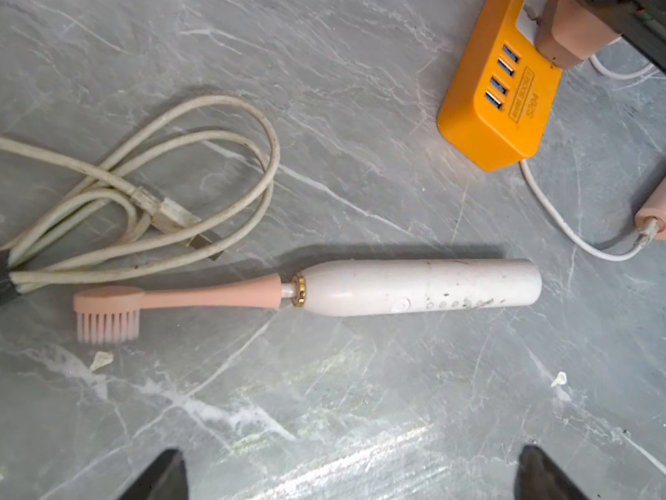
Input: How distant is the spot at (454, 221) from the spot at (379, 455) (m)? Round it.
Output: 0.12 m.
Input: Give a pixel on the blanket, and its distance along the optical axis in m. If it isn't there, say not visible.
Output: not visible
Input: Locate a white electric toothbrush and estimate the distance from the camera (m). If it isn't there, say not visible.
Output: (415, 289), 0.21 m
